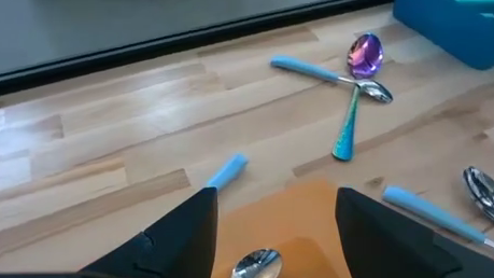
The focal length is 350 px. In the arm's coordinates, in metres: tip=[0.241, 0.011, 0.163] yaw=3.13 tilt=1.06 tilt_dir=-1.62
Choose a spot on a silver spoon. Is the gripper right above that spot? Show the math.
Silver spoon: pixel (256, 270)
Going straight down, the gripper lands: below the image
Offset right in the image ≈ 0.010 m
Offset up in the image ≈ 0.040 m
Image right, in the arm's axes = (cos(yaw), sin(yaw)) = (cos(3.13), sin(3.13)) = (-1.000, 0.012)
Image up, in the arm's axes = (-sin(yaw), cos(yaw)) = (-0.012, -1.000)
Move = offset right · image right + offset up · image up = 0.010 · (-1.000, 0.012) + 0.040 · (-0.012, -1.000) = (-0.010, -0.040) m
Goal = tip + move = (0.241, 0.011) + (-0.010, -0.040) = (0.231, -0.029) m
Length of the move = √((-0.010)² + (-0.040)²) = 0.041 m
Lined up (within 0.02 m)? 0.041 ≥ 0.02, so no
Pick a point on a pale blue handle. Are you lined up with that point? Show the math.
Pale blue handle: pixel (397, 196)
Going straight down, the gripper lands: below the image
Offset right in the image ≈ 0.139 m
Offset up in the image ≈ 0.111 m
Image right, in the arm's axes = (cos(yaw), sin(yaw)) = (cos(3.13), sin(3.13)) = (-1.000, 0.012)
Image up, in the arm's axes = (-sin(yaw), cos(yaw)) = (-0.012, -1.000)
Move = offset right · image right + offset up · image up = 0.139 · (-1.000, 0.012) + 0.111 · (-0.012, -1.000) = (-0.140, -0.109) m
Goal = tip + move = (0.241, 0.011) + (-0.140, -0.109) = (0.101, -0.098) m
Length of the move = √((-0.140)² + (-0.109)²) = 0.177 m
Lined up (within 0.02 m)? 0.177 ≥ 0.02, so no
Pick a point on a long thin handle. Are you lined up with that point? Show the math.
Long thin handle: pixel (229, 170)
Going straight down, the gripper lands: below the image
Offset right in the image ≈ -0.015 m
Offset up in the image ≈ 0.136 m
Image right, in the arm's axes = (cos(yaw), sin(yaw)) = (cos(3.13), sin(3.13)) = (-1.000, 0.012)
Image up, in the arm's axes = (-sin(yaw), cos(yaw)) = (-0.012, -1.000)
Move = offset right · image right + offset up · image up = -0.015 · (-1.000, 0.012) + 0.136 · (-0.012, -1.000) = (0.013, -0.136) m
Goal = tip + move = (0.241, 0.011) + (0.013, -0.136) = (0.254, -0.125) m
Length of the move = √(0.013² + (-0.136)²) = 0.137 m
Lined up (within 0.02 m)? 0.137 ≥ 0.02, so no
